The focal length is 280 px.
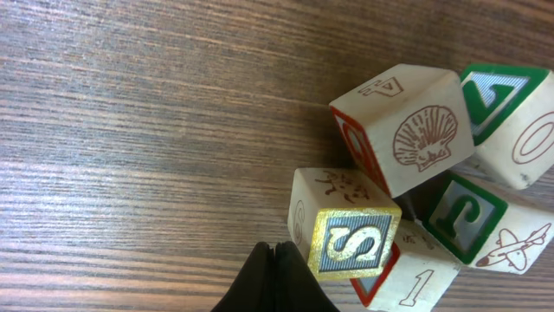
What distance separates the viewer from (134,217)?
0.362 ft

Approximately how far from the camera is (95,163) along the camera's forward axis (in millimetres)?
100

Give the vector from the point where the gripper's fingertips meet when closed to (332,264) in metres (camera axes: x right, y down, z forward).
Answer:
(0.020, 0.003, 0.000)

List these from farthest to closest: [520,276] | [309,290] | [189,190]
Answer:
[520,276]
[189,190]
[309,290]

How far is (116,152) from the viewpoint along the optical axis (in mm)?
100

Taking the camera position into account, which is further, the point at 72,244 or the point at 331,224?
the point at 72,244

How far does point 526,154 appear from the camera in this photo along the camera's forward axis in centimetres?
9.1

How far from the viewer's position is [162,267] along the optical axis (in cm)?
12.1

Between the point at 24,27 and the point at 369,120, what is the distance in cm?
10.4

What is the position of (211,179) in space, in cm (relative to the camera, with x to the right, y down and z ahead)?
(-2.6, 0.9, 11.0)

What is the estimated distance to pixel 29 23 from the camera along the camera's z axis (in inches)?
3.22

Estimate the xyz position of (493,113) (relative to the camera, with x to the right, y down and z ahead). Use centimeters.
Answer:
(6.9, -1.4, 8.9)

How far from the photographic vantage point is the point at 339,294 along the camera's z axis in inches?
5.73

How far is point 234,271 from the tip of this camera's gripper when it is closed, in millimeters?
43

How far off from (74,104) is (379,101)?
98 millimetres

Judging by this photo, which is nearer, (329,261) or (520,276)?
(329,261)

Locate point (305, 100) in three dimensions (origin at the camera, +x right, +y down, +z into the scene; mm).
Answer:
(10, -21, 104)

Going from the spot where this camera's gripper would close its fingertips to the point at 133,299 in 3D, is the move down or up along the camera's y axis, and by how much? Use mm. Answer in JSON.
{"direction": "down", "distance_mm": 31}

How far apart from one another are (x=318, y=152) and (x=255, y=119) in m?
0.03

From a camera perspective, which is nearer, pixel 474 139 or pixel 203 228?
pixel 474 139

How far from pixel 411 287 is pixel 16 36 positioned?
0.16 metres

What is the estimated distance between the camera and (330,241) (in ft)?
0.30

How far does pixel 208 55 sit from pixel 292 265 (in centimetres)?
7.0

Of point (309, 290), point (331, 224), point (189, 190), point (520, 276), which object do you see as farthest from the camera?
point (520, 276)

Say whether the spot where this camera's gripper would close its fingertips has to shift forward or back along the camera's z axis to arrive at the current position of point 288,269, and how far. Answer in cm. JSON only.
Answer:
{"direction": "back", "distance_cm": 2.3}

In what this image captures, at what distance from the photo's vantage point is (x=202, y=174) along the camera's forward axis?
0.11 meters

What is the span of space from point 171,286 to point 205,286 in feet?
0.05
